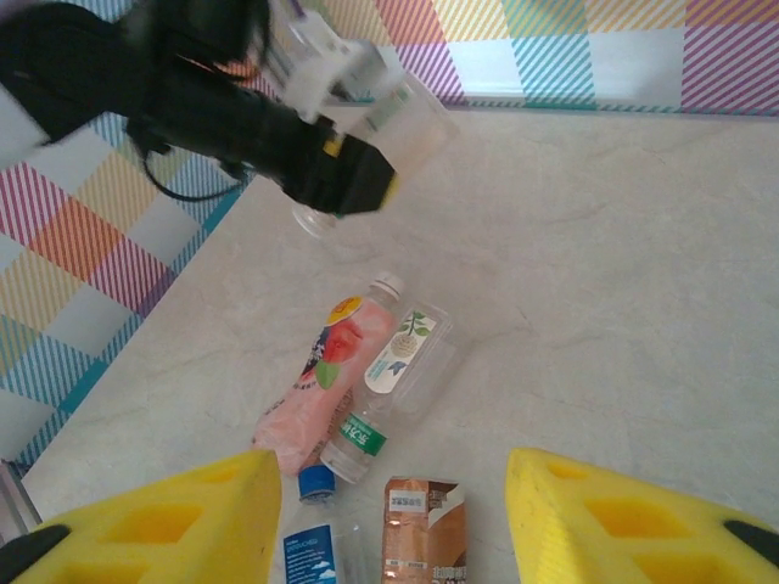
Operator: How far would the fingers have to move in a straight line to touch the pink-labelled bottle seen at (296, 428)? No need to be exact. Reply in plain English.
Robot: Approximately 334 mm.
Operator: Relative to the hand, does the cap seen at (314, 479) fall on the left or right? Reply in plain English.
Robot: Hmm, left.
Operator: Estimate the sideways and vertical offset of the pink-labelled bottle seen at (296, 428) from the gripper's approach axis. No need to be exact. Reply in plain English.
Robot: It's 77 mm left and 212 mm down in the gripper's frame.
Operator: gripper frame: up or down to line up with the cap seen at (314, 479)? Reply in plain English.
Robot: In gripper coordinates, pointing straight at the cap seen at (314, 479) requires the gripper to move down.
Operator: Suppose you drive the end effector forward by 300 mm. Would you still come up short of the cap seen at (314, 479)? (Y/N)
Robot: N
